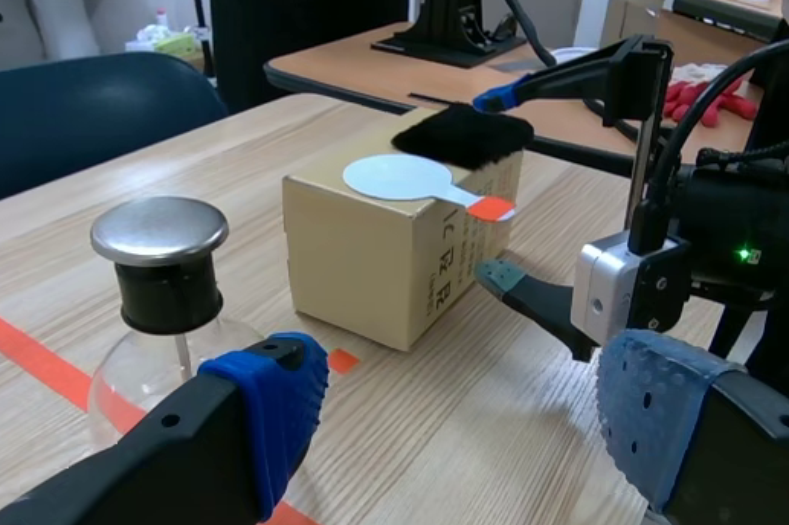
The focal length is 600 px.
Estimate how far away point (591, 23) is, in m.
2.95
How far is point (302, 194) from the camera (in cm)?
37.5
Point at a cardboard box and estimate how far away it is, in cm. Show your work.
Position in the image: (377, 267)
Endpoints: (324, 154), (439, 316)
Size in the image = √((439 - 324)² + (316 - 154)²) = 199 px
Real size ≈ 13.4 cm
Distance = focal length · real size / size in the image = 600 · 13.4 / 199 = 40.4 cm
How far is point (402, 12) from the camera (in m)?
1.25
